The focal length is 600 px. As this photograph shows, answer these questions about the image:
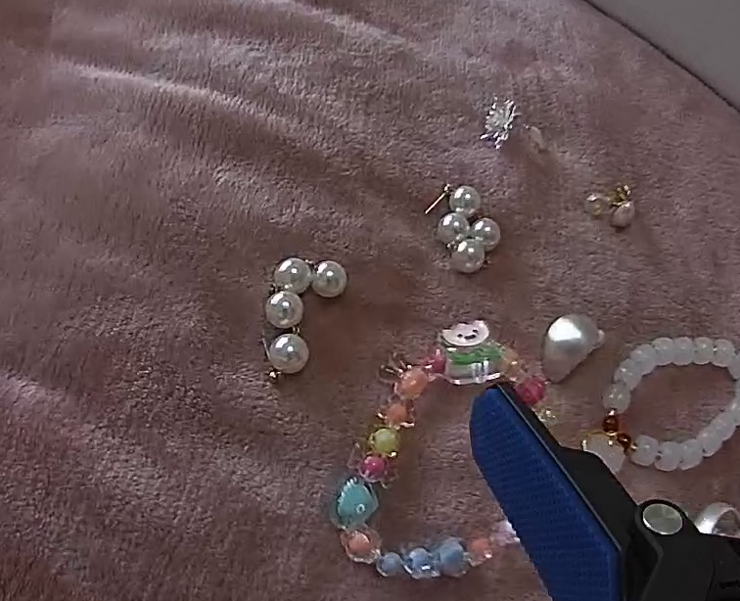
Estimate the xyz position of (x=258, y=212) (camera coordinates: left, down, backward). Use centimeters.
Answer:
(3.8, -3.0, -20.0)

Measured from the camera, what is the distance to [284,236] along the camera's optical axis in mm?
199

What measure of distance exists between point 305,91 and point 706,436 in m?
0.207

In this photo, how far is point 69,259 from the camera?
7.06 inches

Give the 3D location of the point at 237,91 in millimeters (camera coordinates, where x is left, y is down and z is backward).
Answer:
(50, -81, -220)

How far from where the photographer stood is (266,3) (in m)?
0.246

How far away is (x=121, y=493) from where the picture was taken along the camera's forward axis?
0.503ft

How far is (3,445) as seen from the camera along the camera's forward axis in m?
0.149

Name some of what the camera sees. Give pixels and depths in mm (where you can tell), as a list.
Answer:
- colourful bead bracelet (416,459)
- pink blanket (24,136): 199 mm
- white bead bracelet (680,399)

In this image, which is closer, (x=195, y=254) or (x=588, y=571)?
(x=588, y=571)

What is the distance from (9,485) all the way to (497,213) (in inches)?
7.47

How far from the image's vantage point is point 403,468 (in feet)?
0.582

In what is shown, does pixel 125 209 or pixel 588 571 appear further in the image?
pixel 125 209

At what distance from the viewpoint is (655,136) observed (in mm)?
252

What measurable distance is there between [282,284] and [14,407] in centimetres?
9.2

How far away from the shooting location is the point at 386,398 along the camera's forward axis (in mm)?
186

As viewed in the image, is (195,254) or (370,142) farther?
(370,142)

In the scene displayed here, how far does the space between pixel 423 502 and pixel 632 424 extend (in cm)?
8.3
